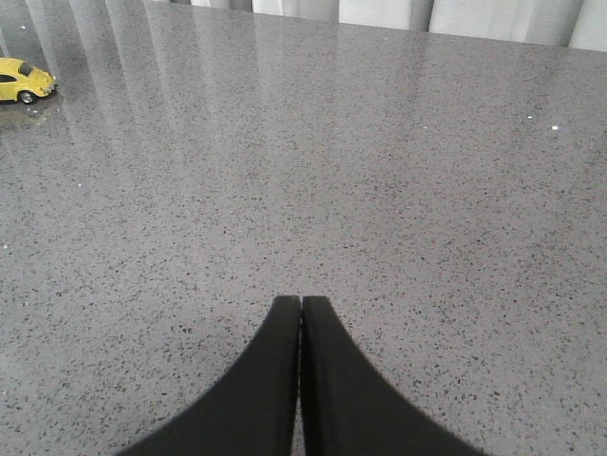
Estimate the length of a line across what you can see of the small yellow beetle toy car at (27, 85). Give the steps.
Physical span ≈ 4.9 cm
Edge pixels: (27, 64), (27, 104)
Span in the image = 104 - 64 = 40 px
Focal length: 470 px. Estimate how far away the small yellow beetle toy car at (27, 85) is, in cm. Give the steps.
Depth = focal length × physical span / span in the image = 470 × 4.9 / 40 = 57.6 cm
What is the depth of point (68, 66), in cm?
60.3
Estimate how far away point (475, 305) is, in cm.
32.9
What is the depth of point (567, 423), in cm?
27.0
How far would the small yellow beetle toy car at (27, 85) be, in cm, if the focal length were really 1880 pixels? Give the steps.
Depth = focal length × physical span / span in the image = 1880 × 4.9 / 40 = 230.3 cm
